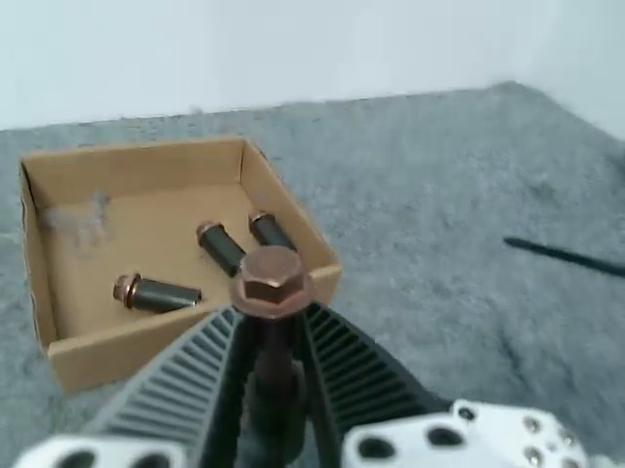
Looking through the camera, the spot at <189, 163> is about 33 cm away.
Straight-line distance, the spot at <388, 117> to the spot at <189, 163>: 26 cm.
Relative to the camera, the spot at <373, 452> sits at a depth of 7 cm.
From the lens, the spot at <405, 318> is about 30 cm away.
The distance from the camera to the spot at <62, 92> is 38 cm.
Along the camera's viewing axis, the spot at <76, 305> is 26 cm out.
